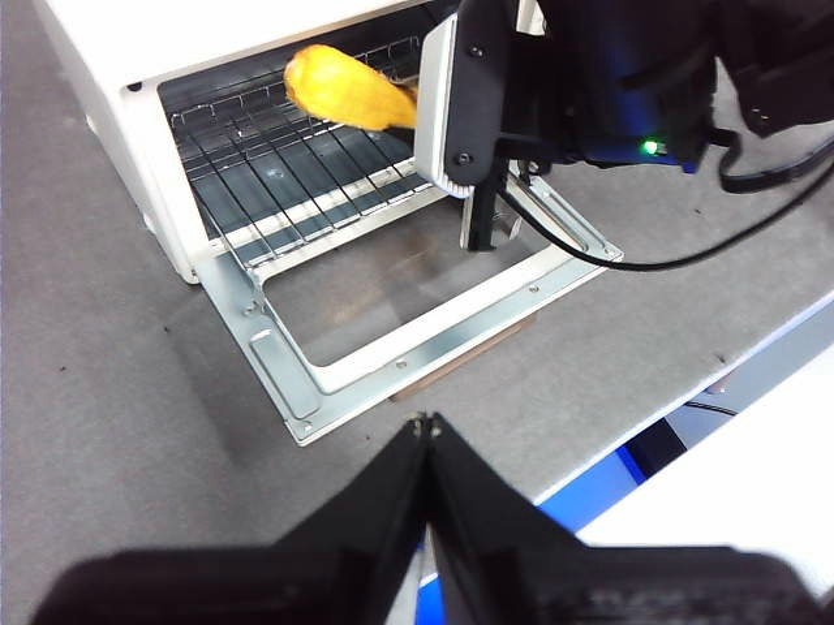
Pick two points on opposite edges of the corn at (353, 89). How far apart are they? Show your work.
True span ~ 2.8 cm
Opposite edges: (337, 121), (366, 66)
Span in the image = sqrt((366 - 337)**2 + (121 - 66)**2) = 62 px
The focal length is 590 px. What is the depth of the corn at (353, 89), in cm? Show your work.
Depth = focal length * true span / span in the image = 590 * 2.8 / 62 = 26.6 cm
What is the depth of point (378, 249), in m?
0.506
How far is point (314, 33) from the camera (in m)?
0.337
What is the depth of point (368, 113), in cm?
28.2
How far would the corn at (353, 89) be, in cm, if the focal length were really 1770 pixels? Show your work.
Depth = focal length * true span / span in the image = 1770 * 2.8 / 62 = 79.9 cm
